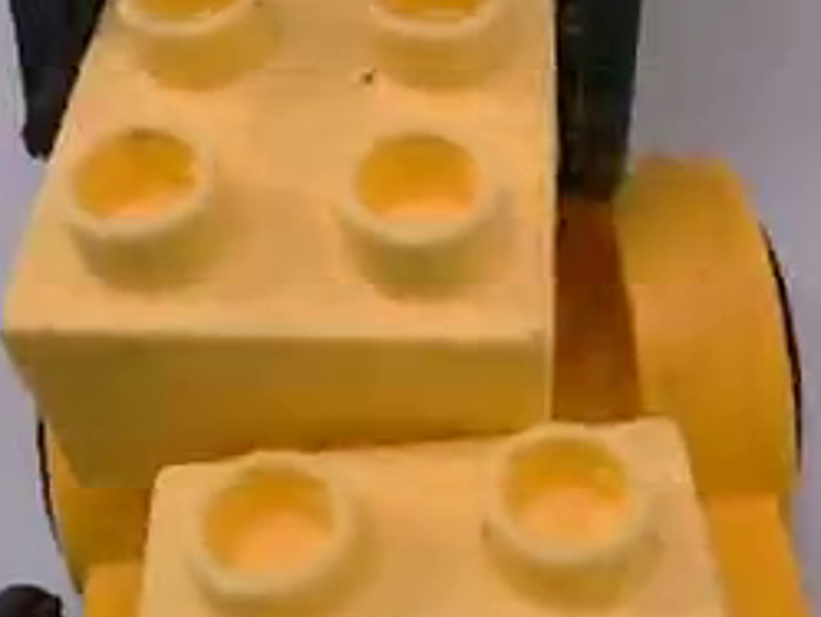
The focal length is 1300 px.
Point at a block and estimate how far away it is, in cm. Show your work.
Position in the image: (291, 229)
Edges: (34, 209), (552, 209)
Size in the image = 552 − 34 = 518 px
Actual size ≈ 3.1 cm
Distance from the camera = focal length × actual size / size in the image = 1300 × 3.1 / 518 = 7.8 cm
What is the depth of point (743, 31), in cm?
17.2
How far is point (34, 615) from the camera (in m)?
0.083
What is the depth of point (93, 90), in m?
0.083
